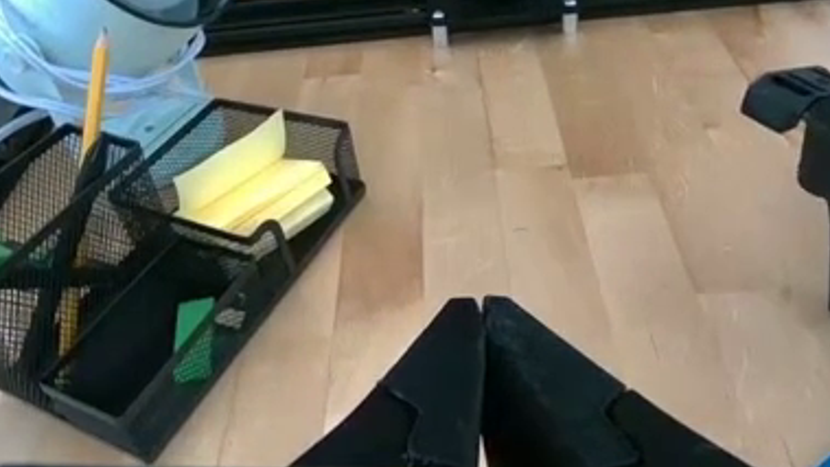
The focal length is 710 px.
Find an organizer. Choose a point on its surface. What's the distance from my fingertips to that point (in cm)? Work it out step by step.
Where the fingertips would meet: at (479, 329), depth ≈ 11.0 cm
Organizer: at (141, 272), depth ≈ 37.2 cm
Forward = object depth - fingertip depth = 37.2 - 11.0 = 26.2 cm
Right of the fingertips ≈ -15.4 cm
Down from the fingertips ≈ 1.7 cm
Total distance = √(forward² + right² + down²) = √(26.2² + (-15.4)² + 1.7²) = 30.4 cm
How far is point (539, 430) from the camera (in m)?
0.070
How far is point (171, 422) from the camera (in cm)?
33.3
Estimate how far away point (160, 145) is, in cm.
40.9
